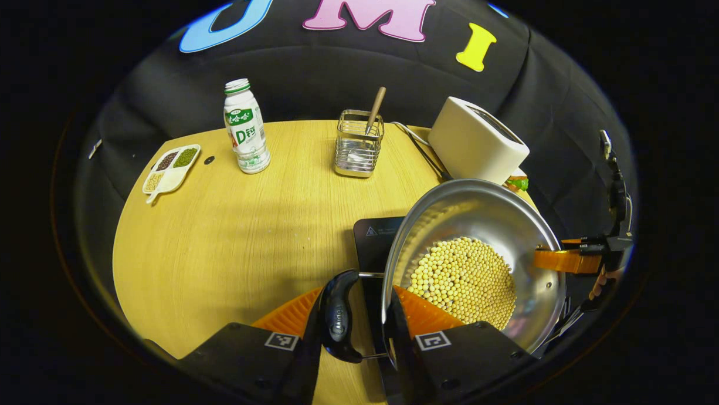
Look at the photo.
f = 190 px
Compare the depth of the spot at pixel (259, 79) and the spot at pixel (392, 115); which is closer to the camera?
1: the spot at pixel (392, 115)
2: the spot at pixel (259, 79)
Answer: 2: the spot at pixel (259, 79)
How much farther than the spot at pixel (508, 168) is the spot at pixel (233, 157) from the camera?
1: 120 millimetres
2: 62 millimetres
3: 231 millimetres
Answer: 2: 62 millimetres
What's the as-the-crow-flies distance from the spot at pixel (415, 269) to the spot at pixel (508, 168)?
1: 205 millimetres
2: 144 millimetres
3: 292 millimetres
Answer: 3: 292 millimetres
